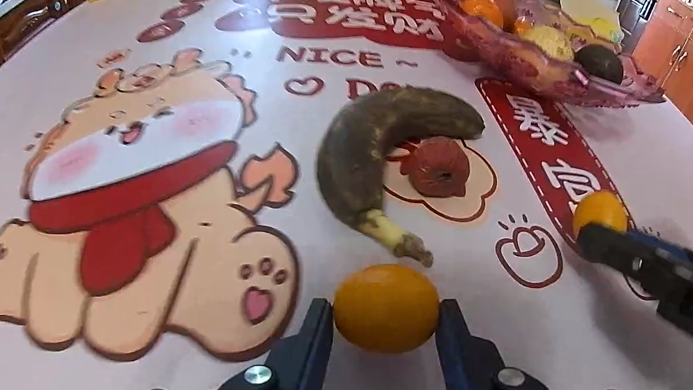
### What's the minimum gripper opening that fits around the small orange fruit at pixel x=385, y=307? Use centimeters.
3.4 cm

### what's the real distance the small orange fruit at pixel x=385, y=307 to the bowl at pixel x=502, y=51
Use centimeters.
22.7 cm

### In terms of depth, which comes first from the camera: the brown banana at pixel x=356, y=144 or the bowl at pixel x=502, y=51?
the brown banana

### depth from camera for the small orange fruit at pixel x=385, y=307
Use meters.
0.108 m

